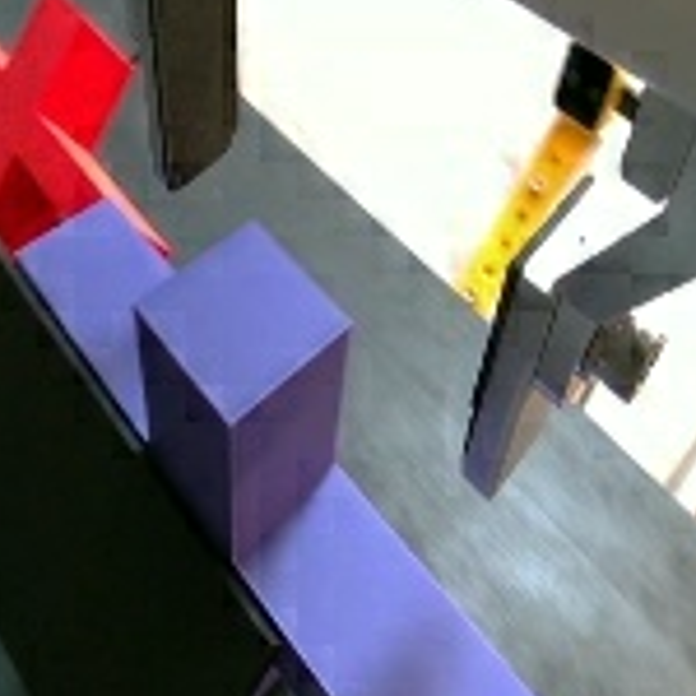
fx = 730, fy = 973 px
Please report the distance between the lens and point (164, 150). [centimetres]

15.3 cm.

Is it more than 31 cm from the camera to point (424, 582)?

No.

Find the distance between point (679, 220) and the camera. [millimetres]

94 mm.

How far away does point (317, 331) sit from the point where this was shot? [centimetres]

13.7 cm.

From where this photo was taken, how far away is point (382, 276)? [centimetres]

52.1 cm.

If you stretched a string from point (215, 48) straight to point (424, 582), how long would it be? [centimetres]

9.3 cm.

